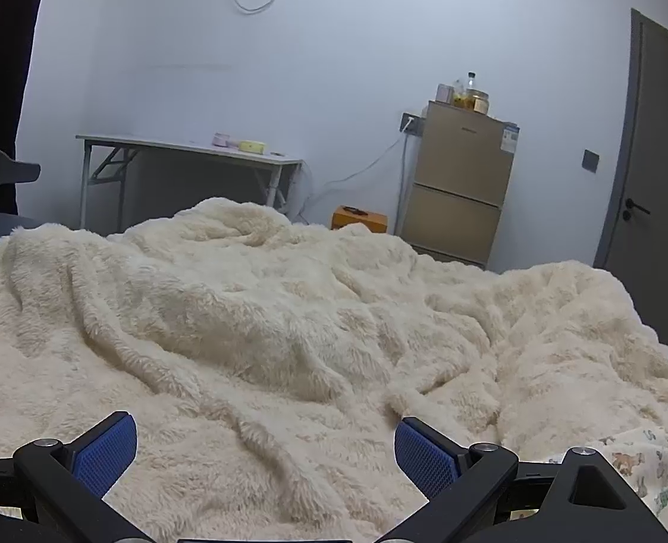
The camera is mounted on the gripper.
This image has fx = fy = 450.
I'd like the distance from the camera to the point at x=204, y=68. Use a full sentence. From the viewpoint of this photo, the point at x=204, y=68 is 2.12 m away.
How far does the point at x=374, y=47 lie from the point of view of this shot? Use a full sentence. From the viewpoint of this photo, the point at x=374, y=47 is 2.02 m away.
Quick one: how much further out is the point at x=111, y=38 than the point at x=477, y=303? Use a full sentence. Behind the point at x=477, y=303, at a greater camera distance, sits the point at x=111, y=38, by 1.24 m.
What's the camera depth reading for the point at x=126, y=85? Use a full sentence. Looking through the camera, the point at x=126, y=85 is about 2.17 m away.
